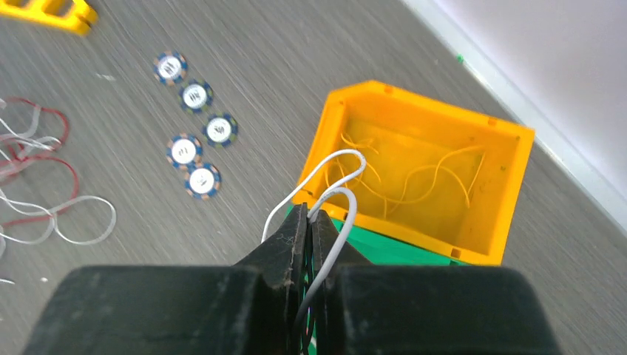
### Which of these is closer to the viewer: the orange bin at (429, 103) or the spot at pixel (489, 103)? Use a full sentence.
Looking at the orange bin at (429, 103) and the spot at pixel (489, 103), the camera sits closer to the orange bin at (429, 103).

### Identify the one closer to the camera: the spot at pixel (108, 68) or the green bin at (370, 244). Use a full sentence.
Comparing the spot at pixel (108, 68) with the green bin at (370, 244), the nearer to the camera is the green bin at (370, 244).

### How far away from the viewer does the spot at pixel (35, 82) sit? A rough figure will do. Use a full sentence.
The distance from the camera to the spot at pixel (35, 82) is 39 cm.

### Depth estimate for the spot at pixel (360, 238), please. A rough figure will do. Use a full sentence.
The z-distance from the camera to the spot at pixel (360, 238) is 26 cm.

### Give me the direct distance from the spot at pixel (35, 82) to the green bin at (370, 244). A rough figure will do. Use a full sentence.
Going straight from the spot at pixel (35, 82) to the green bin at (370, 244) covers 44 cm.

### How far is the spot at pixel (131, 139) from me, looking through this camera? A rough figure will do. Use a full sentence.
The spot at pixel (131, 139) sits 37 cm from the camera.

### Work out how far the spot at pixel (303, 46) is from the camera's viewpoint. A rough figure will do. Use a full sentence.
The distance between the camera and the spot at pixel (303, 46) comes out to 37 cm.

